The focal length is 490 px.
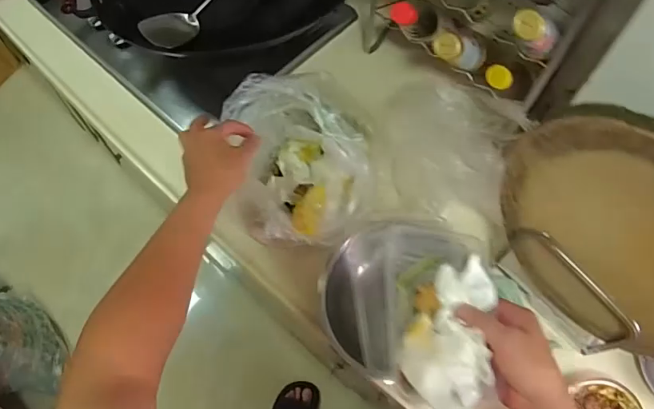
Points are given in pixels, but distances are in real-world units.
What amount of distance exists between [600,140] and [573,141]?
0.029 m

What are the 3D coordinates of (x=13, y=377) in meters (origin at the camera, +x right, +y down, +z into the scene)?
(-0.959, 0.495, 1.199)

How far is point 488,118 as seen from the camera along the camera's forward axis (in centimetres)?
72.2

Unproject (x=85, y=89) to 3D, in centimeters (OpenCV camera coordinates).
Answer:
(-49.0, -24.1, 89.8)

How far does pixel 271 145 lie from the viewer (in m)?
0.743

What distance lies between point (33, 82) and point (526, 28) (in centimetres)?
189.8

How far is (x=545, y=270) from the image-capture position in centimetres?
62.5

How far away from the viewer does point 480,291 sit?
0.450 metres

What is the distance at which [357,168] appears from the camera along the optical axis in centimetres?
64.5

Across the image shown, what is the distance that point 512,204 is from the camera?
23.45 inches

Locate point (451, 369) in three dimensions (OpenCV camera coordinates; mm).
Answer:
(103, 136, 382)

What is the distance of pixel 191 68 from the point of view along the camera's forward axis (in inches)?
33.79

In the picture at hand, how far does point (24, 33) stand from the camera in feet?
3.115

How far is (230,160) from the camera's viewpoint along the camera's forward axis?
0.584 metres
